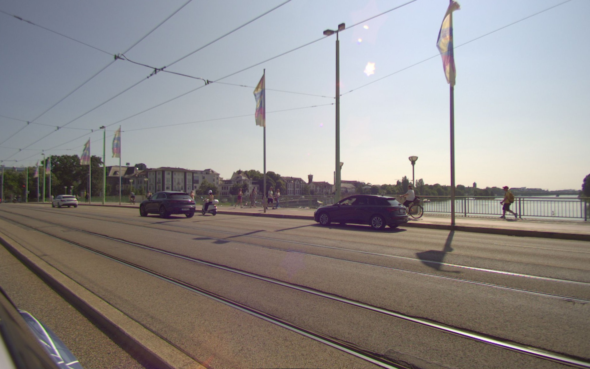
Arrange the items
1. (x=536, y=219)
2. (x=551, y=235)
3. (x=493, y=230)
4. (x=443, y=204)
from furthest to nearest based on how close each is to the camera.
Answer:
(x=443, y=204)
(x=536, y=219)
(x=493, y=230)
(x=551, y=235)

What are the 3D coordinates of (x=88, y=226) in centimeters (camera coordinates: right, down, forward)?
(-851, 176, 1291)

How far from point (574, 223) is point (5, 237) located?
69.8 ft

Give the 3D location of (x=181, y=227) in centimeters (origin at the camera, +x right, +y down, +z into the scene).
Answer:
(-438, 172, 1230)

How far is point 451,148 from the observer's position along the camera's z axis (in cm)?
1351

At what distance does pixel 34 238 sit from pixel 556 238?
56.1 ft

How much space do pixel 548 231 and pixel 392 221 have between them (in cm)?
529

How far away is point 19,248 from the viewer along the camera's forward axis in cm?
757

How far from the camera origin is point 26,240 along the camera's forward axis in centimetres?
908

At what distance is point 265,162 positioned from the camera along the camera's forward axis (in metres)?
21.5

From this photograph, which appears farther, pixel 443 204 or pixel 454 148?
pixel 443 204

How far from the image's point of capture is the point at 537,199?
1514 centimetres

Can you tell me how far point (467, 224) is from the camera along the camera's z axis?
513 inches

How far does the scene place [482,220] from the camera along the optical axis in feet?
47.2

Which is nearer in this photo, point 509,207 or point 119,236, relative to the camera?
point 119,236

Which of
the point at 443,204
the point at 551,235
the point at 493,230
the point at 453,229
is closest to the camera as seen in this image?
the point at 551,235

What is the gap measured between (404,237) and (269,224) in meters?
6.50

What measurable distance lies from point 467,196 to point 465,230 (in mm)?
5407

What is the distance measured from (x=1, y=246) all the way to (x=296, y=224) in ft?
34.2

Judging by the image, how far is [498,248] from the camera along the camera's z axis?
8.35 metres

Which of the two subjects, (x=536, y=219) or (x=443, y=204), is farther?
(x=443, y=204)

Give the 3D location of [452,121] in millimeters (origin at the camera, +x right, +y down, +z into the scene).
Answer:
(7165, -2681, 13553)

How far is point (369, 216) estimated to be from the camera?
12653mm
